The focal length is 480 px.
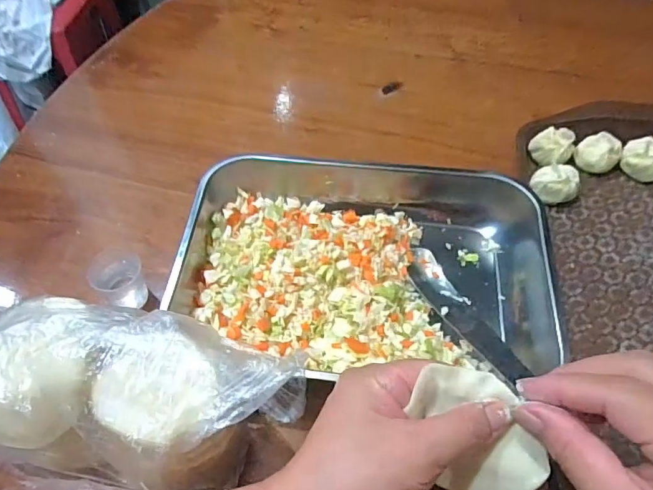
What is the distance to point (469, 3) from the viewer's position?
632mm

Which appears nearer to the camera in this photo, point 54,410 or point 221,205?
point 54,410

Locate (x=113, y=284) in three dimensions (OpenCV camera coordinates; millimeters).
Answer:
(-157, 29, 335)

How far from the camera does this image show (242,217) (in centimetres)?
38.2

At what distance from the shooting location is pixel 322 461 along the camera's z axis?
0.673ft

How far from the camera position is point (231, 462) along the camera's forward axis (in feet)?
0.840

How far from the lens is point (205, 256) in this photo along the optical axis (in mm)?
361

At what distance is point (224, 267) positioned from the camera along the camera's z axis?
350 millimetres

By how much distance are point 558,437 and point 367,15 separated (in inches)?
20.89

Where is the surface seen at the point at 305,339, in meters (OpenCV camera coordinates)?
(-0.015, 0.066, 0.321)

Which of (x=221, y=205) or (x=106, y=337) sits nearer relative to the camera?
(x=106, y=337)

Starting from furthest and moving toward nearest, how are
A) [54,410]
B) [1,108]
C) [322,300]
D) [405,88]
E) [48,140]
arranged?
[1,108], [405,88], [48,140], [322,300], [54,410]

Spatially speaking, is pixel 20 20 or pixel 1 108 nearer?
pixel 20 20

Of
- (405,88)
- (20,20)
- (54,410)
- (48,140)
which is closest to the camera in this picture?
(54,410)

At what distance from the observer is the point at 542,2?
635mm

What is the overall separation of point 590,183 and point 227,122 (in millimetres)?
332

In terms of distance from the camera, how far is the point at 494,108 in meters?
0.505

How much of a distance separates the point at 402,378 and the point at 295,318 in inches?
4.43

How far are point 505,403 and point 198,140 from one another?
36.4 centimetres

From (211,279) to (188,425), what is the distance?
152 millimetres

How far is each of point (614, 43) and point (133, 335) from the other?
0.585 metres

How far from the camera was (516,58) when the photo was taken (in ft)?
1.855

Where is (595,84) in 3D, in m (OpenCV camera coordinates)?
(0.259, -0.152, 0.526)
